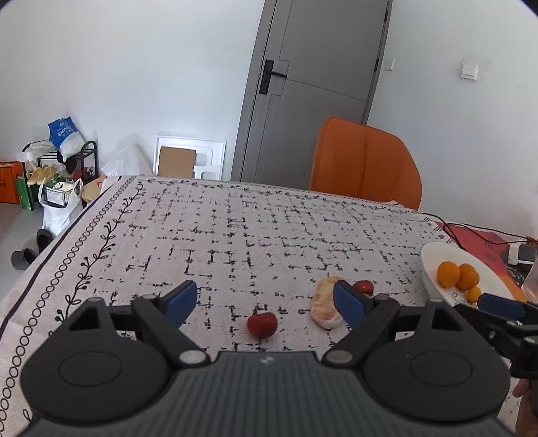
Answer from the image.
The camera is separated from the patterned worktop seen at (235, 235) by 318 millimeters.
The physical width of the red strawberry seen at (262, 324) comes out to 26 millimeters.
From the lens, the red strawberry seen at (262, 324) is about 188 millimeters away.
